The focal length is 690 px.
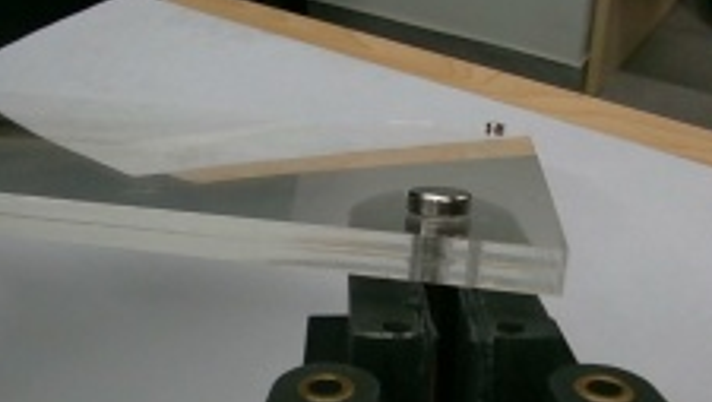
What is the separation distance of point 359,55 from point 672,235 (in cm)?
23.7

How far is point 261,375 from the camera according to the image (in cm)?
25.8

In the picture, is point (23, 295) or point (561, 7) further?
point (561, 7)

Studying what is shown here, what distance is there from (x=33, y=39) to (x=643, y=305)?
1.487 feet

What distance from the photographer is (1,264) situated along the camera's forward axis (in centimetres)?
32.1

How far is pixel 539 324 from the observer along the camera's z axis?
0.079 meters

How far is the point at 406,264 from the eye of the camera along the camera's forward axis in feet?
0.296

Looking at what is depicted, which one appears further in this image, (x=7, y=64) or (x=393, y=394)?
(x=7, y=64)

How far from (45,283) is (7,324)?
0.025 meters

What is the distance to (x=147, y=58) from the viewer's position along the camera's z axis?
0.468 metres

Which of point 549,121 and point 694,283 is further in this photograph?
point 549,121

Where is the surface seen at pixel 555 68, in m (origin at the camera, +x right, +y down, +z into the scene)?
(0.410, -0.272, 1.425)

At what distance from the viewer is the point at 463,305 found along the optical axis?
85 mm

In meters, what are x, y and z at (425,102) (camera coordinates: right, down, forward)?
(0.039, -0.055, 0.391)

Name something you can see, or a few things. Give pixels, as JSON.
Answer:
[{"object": "round screw cap", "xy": [441, 197]}]

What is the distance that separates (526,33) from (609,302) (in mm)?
1244

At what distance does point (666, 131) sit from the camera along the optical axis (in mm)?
375

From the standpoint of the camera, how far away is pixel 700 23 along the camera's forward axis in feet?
5.305
